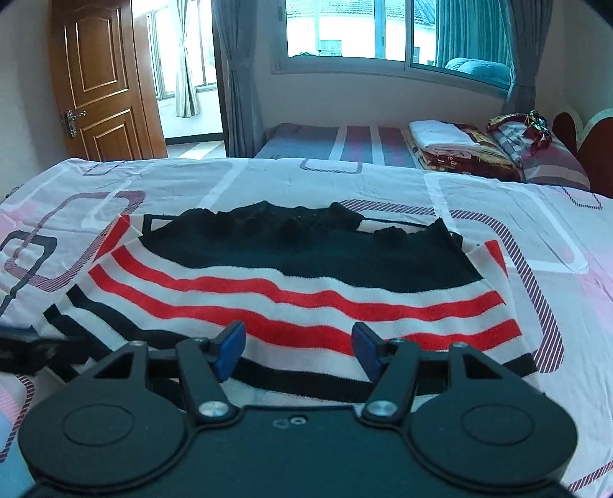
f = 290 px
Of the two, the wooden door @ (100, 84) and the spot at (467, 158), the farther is the wooden door @ (100, 84).
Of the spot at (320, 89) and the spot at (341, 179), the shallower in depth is the spot at (341, 179).
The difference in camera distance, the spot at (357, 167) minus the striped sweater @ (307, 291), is 250 mm.
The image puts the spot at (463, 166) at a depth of 1063 mm.
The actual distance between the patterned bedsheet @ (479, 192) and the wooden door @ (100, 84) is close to 2253 mm.
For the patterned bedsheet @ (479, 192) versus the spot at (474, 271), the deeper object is the patterned bedsheet @ (479, 192).
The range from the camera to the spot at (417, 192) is 407 mm.
